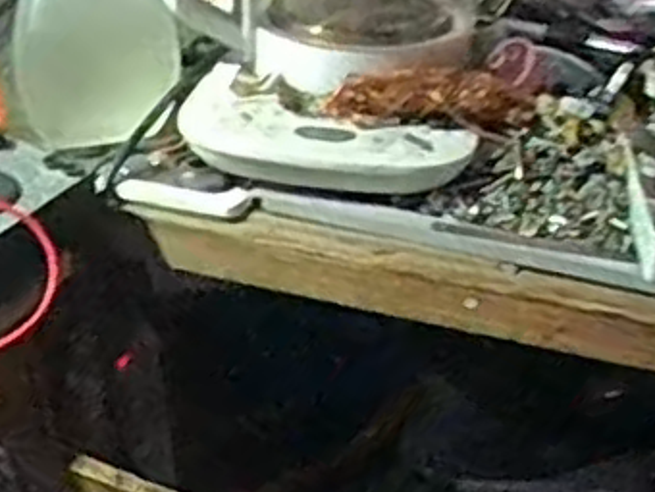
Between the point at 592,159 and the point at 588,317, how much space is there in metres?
0.12

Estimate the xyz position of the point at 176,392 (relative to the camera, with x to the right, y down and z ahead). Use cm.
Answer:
(-12.1, 11.8, 90.1)

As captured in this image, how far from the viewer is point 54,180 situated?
0.59 meters

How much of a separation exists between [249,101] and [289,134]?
0.136ft

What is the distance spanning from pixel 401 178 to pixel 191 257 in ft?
0.41

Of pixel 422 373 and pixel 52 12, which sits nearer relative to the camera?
pixel 52 12

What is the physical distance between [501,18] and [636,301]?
10.10 inches

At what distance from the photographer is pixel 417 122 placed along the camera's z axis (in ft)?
2.07

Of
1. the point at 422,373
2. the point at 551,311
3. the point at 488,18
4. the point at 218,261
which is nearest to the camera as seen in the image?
the point at 551,311

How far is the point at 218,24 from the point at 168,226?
125mm

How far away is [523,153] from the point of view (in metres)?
0.62

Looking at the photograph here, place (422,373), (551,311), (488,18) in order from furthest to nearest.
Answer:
(422,373) → (488,18) → (551,311)

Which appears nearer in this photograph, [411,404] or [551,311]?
[551,311]

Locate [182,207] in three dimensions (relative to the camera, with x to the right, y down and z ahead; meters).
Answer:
(-0.079, -0.021, 0.620)

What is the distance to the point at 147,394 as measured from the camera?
90.2 centimetres

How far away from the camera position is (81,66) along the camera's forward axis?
0.66 meters

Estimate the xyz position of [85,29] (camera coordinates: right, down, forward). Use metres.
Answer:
(-0.138, -0.123, 0.654)

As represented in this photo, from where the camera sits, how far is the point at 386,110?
0.63 meters

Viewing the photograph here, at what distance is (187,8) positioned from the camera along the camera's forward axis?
64.2 centimetres

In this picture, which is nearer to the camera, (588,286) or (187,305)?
(588,286)

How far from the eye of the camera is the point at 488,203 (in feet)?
1.96

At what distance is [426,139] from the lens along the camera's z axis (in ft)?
2.00

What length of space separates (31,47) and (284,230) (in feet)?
0.59
